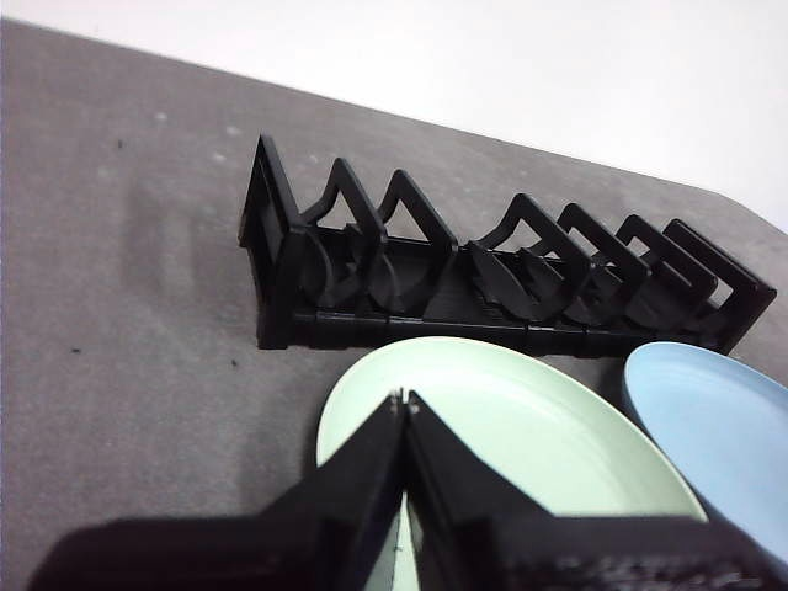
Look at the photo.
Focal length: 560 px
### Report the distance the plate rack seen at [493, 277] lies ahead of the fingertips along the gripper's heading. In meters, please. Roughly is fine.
0.30 meters forward.

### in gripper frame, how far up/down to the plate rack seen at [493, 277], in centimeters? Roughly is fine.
The up/down offset of the plate rack seen at [493, 277] from the tool axis, in the gripper's own frame, is 7 centimeters down.

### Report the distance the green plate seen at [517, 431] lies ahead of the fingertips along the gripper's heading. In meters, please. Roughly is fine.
0.16 meters forward.

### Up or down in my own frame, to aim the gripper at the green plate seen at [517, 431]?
In the gripper frame, the vertical direction toward the green plate seen at [517, 431] is down.

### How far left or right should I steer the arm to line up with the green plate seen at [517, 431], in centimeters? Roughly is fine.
It's 7 centimeters right.

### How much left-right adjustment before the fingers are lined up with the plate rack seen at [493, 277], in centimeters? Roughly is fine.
For the plate rack seen at [493, 277]: 7 centimeters right.

